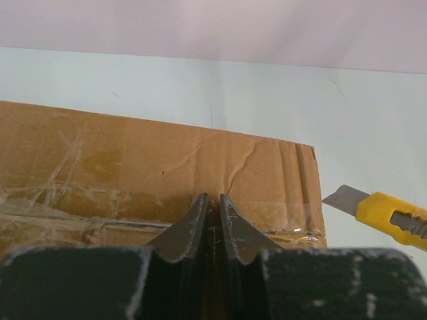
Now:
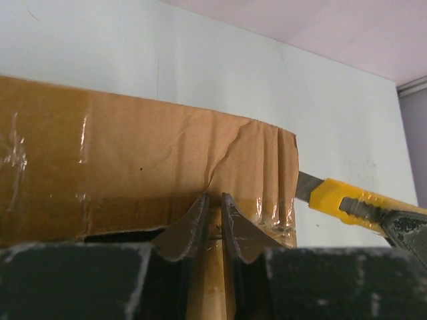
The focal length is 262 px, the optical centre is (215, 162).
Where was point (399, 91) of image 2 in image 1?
out of view
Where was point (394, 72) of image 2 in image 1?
out of view
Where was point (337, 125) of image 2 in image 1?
[410, 139]
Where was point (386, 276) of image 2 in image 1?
on the gripper
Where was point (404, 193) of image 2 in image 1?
out of view
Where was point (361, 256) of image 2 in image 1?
on the gripper
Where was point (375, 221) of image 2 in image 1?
moved
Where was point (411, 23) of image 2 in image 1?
out of view
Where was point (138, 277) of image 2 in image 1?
on the gripper
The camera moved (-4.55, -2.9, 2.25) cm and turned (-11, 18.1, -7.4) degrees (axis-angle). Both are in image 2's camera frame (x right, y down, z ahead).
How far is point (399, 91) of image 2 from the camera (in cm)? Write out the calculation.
Same point in image 1: out of view, so can't triangulate
Depth ≈ 76.3 cm
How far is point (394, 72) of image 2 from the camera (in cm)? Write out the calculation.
Same point in image 1: out of view, so can't triangulate
Depth ≈ 67.5 cm
